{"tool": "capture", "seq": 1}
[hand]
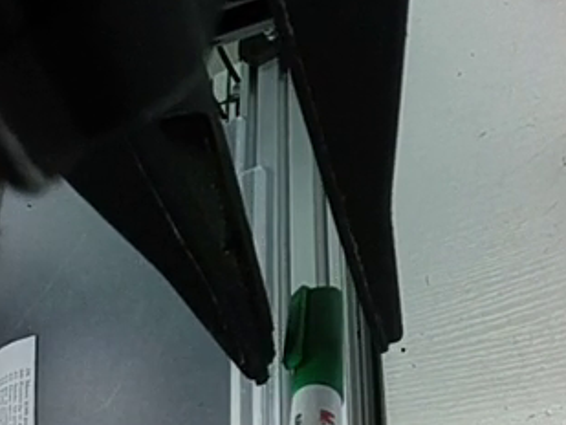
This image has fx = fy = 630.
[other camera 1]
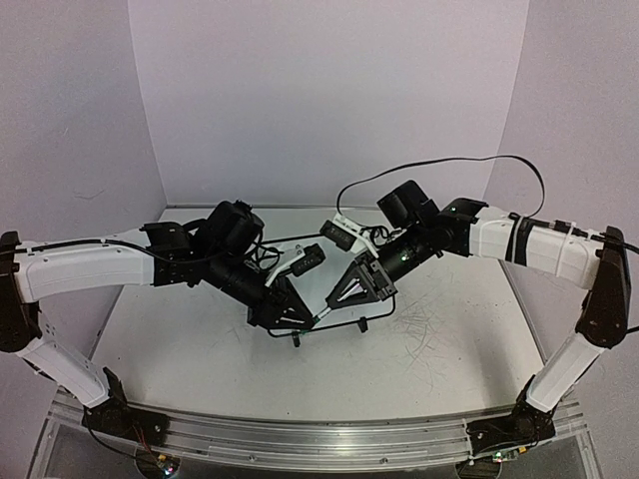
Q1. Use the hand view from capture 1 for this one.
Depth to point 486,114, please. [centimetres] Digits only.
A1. 36

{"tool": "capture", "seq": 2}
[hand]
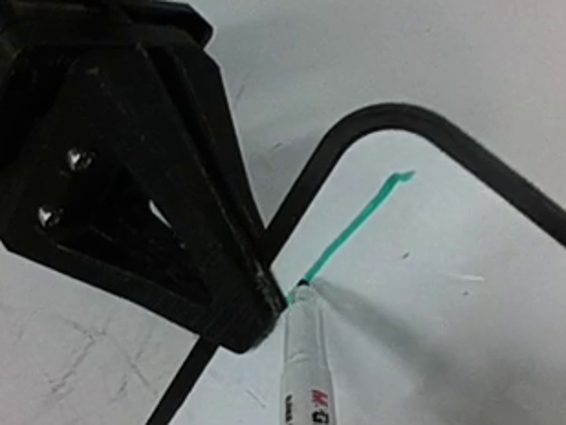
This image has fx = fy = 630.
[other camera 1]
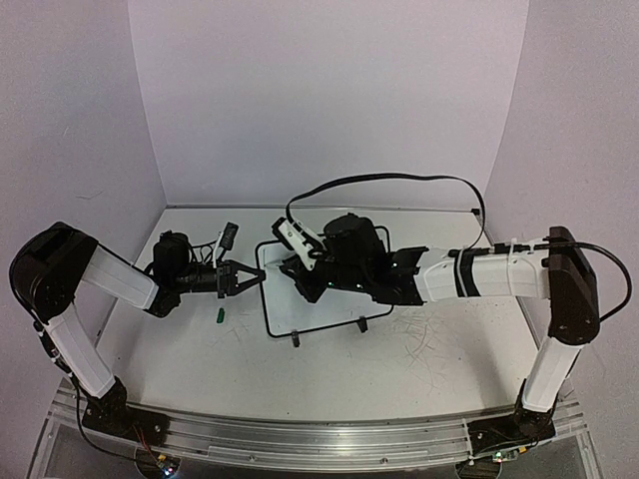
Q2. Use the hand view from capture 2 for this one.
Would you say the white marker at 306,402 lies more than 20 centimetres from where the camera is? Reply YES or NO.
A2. NO

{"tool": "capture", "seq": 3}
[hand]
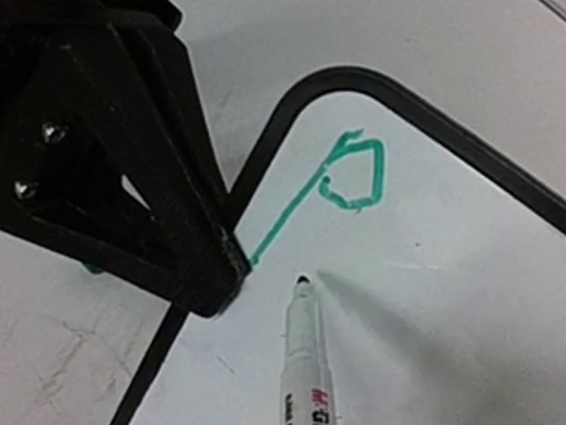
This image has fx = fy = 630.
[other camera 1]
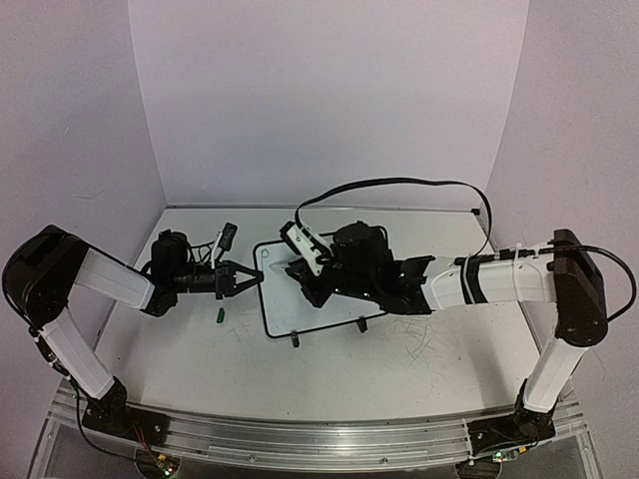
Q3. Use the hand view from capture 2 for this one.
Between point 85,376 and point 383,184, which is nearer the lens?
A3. point 383,184

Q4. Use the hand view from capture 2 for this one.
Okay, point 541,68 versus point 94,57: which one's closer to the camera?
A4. point 94,57

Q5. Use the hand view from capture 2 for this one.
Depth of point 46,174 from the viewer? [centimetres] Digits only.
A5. 15

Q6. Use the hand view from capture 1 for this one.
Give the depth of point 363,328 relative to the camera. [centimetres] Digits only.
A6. 37

